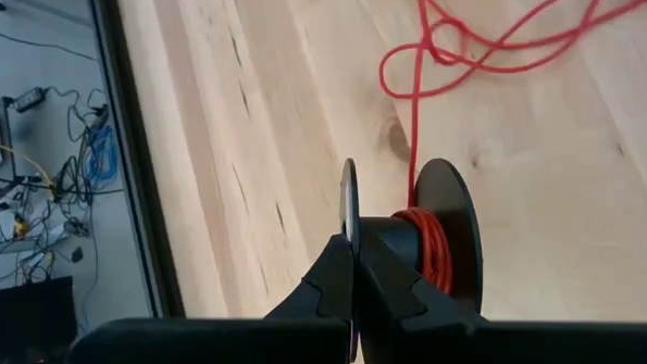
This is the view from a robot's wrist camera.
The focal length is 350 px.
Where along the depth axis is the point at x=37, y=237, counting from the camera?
approximately 212.9 centimeters
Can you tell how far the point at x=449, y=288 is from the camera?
approximately 11.0 centimeters
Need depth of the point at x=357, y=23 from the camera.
approximately 21.6 centimeters
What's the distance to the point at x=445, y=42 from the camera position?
approximately 18.9 centimeters
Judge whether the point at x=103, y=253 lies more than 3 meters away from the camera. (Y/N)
N
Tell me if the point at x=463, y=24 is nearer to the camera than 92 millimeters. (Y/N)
N
